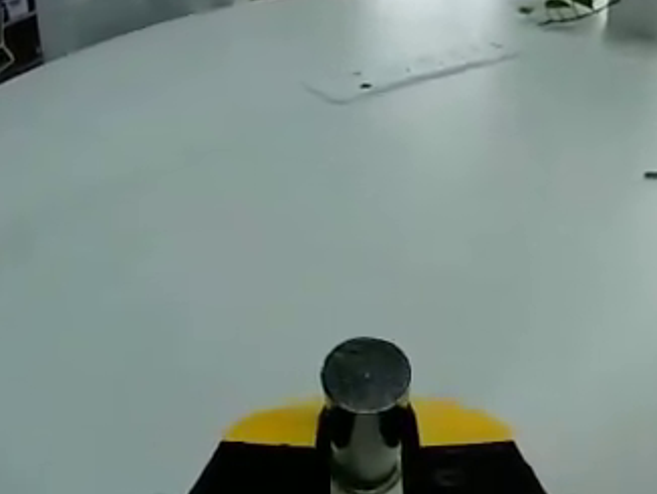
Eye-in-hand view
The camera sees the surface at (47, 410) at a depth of 148 mm.
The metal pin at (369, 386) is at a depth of 88 mm.
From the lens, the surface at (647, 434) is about 120 mm away.
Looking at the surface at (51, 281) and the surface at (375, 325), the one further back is the surface at (51, 281).
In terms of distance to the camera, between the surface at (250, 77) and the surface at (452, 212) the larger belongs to the surface at (250, 77).
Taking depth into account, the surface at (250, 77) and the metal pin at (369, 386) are 389 mm apart.
